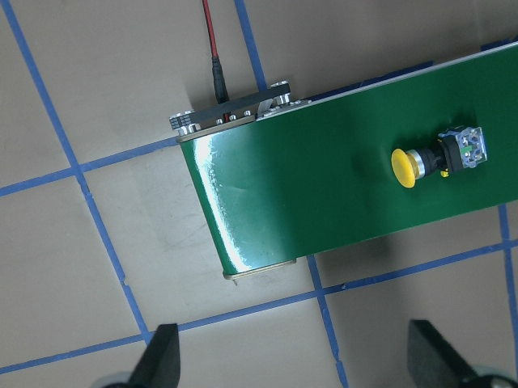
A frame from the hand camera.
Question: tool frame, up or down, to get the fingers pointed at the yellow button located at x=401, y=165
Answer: Up.

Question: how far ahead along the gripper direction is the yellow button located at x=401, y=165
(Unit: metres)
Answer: 0.20 m.

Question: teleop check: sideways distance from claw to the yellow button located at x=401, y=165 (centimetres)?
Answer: Right: 12 cm.

